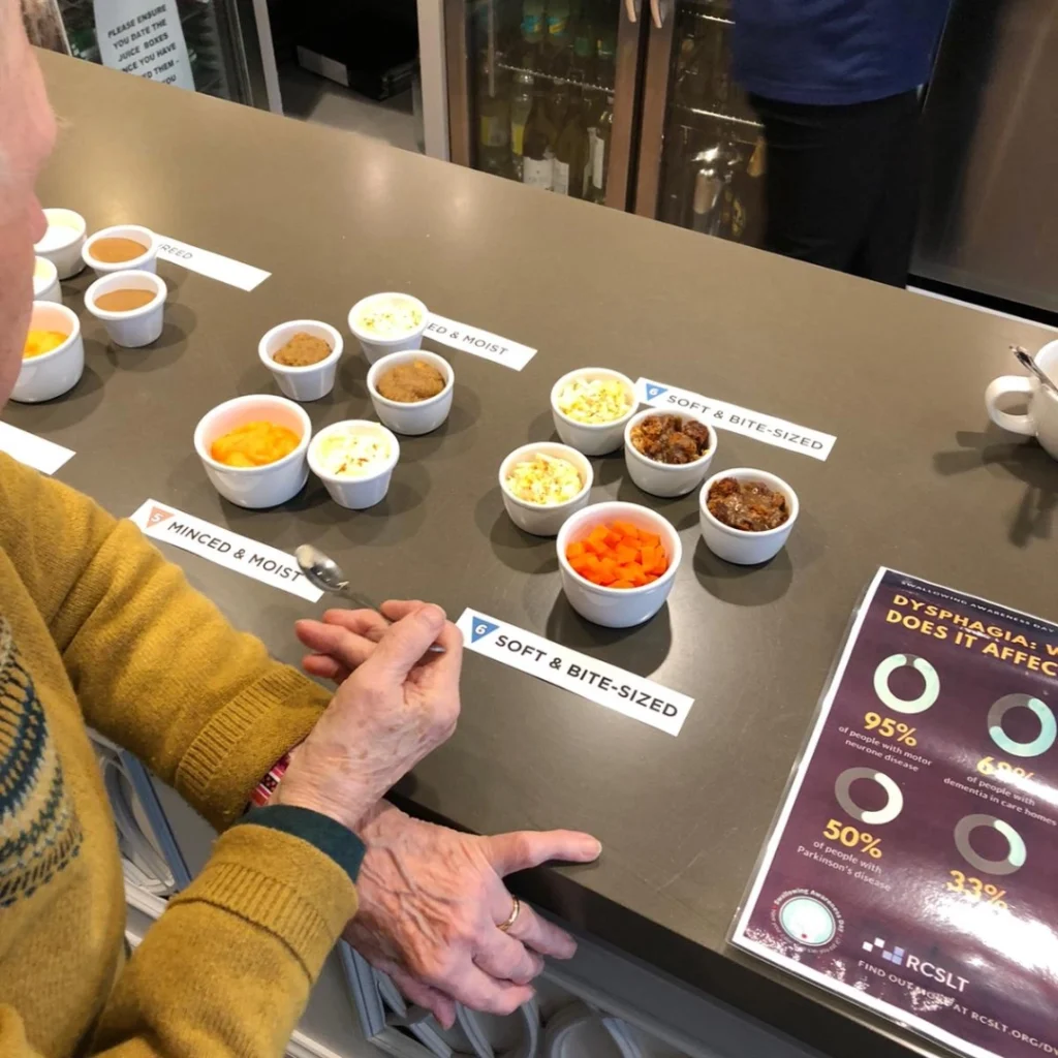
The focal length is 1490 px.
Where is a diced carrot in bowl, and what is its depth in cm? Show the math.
Pixel: (619, 557)
Edge pixels: (566, 555), (667, 559)
Size in the image = sqrt((667 - 566)^2 + (559 - 555)^2) = 101 px
Actual size ≈ 7.2 cm
Depth = focal length * actual size / size in the image = 1490 * 7.2 / 101 = 106.2 cm
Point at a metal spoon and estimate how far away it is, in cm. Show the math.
Pixel: (336, 580)
Edge pixels: (294, 552), (442, 653)
Size in the image = sqrt((442 - 294)^2 + (653 - 552)^2) = 179 px
Actual size ≈ 13.1 cm
Depth = focal length * actual size / size in the image = 1490 * 13.1 / 179 = 109.0 cm
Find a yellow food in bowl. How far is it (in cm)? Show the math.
Pixel: (254, 444)
Edge pixels: (210, 450), (300, 438)
Size in the image = sqrt((300 - 210)^2 + (450 - 438)^2) = 91 px
Actual size ≈ 7.0 cm
Depth = focal length * actual size / size in the image = 1490 * 7.0 / 91 = 114.6 cm
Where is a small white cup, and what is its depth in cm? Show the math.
Pixel: (617, 598)
Edge pixels: (615, 627), (619, 502)
Size in the image = sqrt((619 - 615)^2 + (627 - 502)^2) = 125 px
Actual size ≈ 8.8 cm
Depth = focal length * actual size / size in the image = 1490 * 8.8 / 125 = 104.9 cm
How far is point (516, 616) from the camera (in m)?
1.072
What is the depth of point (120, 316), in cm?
125.0
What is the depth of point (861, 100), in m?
1.640
